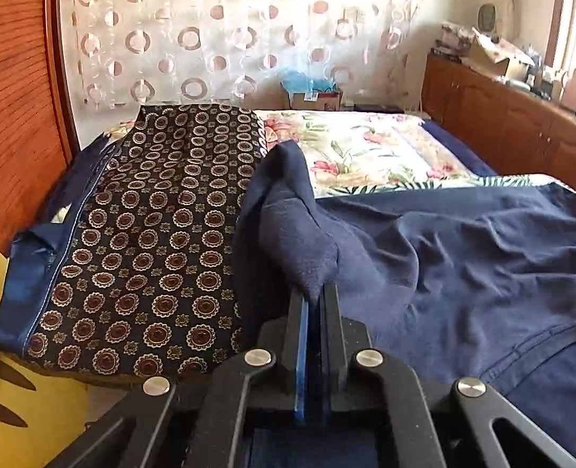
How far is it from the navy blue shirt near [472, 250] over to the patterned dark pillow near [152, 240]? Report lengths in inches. 10.9 inches
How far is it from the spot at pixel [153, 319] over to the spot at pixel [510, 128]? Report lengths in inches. 69.2 inches
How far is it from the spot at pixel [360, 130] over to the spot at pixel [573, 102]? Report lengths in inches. 44.9 inches
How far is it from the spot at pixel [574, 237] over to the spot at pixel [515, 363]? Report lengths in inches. 9.2 inches
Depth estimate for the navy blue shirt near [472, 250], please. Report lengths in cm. 28.0 centimetres
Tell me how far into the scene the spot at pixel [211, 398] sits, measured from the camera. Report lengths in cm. 6.7 centimetres
